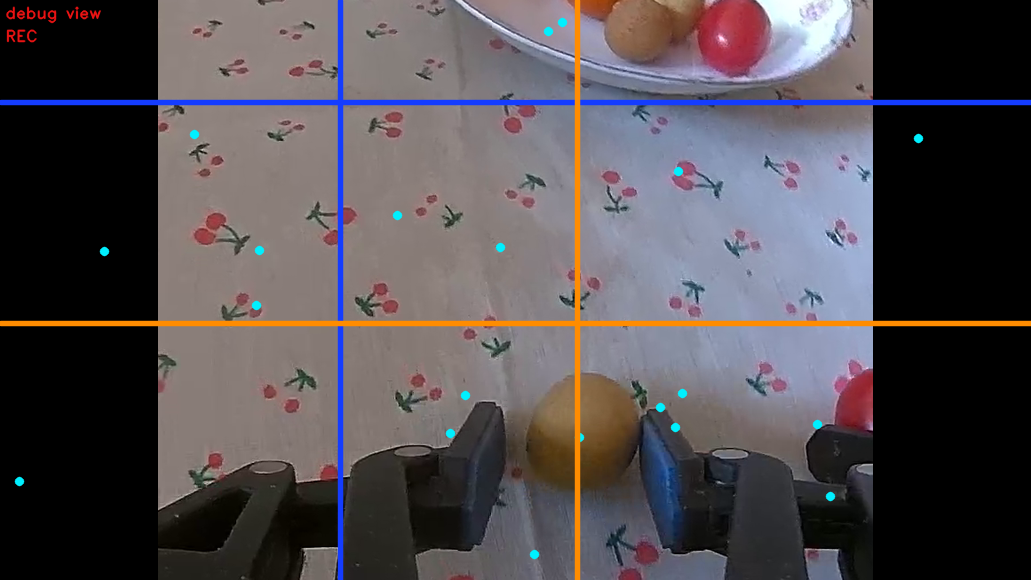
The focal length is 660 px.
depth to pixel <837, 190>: 22.6 cm.
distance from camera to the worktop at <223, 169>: 20.6 cm.
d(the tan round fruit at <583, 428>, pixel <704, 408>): 5.5 cm.
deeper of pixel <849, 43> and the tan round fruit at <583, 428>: Pixel <849, 43>.
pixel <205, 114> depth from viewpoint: 21.7 cm.
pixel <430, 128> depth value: 22.3 cm.
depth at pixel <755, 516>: 8.1 cm.
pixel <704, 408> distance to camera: 18.1 cm.
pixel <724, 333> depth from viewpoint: 19.3 cm.
